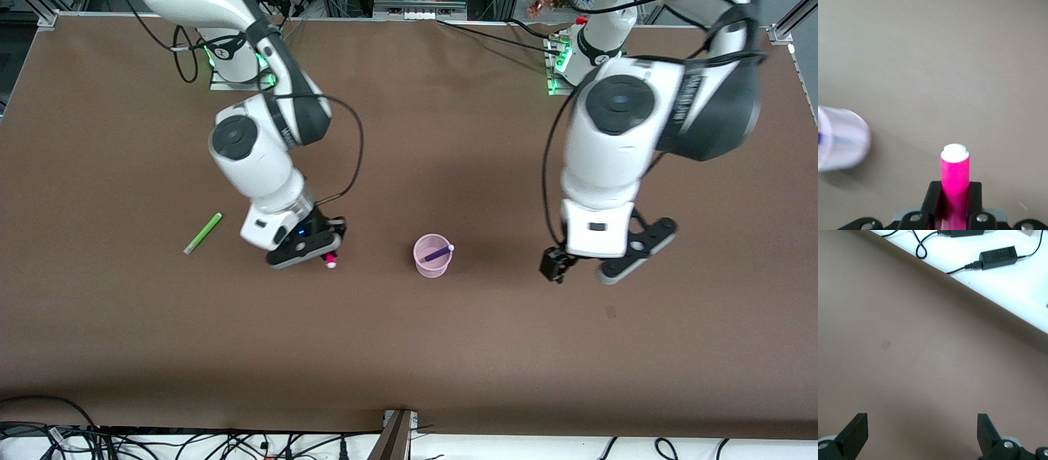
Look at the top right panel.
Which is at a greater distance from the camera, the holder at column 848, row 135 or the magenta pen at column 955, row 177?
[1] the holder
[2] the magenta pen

[1] the holder

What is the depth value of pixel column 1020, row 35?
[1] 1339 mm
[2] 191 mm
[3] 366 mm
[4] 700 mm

[3] 366 mm

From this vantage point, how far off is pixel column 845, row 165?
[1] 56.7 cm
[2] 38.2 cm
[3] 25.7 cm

[2] 38.2 cm

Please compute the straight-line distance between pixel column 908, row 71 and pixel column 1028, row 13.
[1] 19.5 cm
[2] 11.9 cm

[1] 19.5 cm

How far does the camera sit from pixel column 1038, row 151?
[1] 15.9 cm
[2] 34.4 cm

[2] 34.4 cm

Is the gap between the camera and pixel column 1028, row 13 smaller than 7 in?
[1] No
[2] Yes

[1] No

